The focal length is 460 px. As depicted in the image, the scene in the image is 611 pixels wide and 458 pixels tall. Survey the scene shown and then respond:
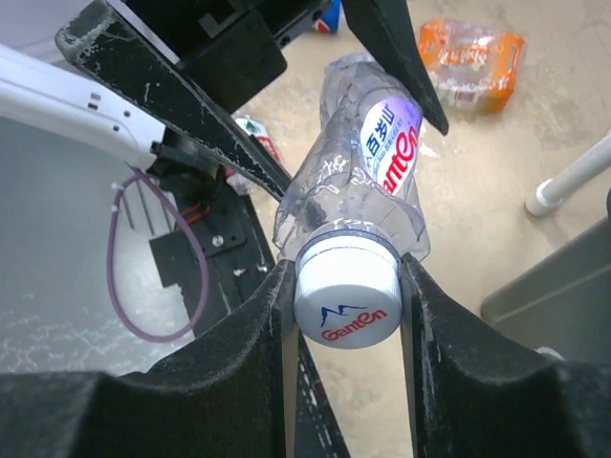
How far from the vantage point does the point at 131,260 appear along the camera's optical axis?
1.949 feet

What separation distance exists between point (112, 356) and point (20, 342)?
11.8 cm

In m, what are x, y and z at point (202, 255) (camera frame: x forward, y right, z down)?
(0.540, -0.118, 0.031)

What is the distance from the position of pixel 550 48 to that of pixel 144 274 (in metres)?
0.802

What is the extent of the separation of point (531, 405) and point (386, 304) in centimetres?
9.5

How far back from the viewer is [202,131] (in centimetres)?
21.3

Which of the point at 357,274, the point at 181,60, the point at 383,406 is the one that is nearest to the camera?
the point at 357,274

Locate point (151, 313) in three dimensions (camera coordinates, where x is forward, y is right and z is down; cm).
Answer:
(56.6, -18.6, 10.3)

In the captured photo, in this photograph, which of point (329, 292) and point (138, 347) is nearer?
point (329, 292)

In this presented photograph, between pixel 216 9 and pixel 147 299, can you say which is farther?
pixel 147 299

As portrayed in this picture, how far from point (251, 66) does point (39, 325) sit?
1.713 ft

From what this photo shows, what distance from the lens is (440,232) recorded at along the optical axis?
64.5 centimetres

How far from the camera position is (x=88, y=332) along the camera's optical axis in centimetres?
57.1

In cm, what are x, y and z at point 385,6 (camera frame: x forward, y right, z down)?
(18.0, 3.2, -8.9)

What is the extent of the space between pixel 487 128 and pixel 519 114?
0.221 feet

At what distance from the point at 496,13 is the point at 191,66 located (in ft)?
2.806

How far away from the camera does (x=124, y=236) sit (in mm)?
608

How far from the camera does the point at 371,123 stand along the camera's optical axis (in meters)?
0.171

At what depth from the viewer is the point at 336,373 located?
1.839 ft

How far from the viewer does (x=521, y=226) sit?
0.650 m

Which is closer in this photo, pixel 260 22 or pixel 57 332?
pixel 260 22

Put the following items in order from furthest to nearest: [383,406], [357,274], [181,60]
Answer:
[383,406], [181,60], [357,274]

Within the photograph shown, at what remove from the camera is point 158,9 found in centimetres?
18.2
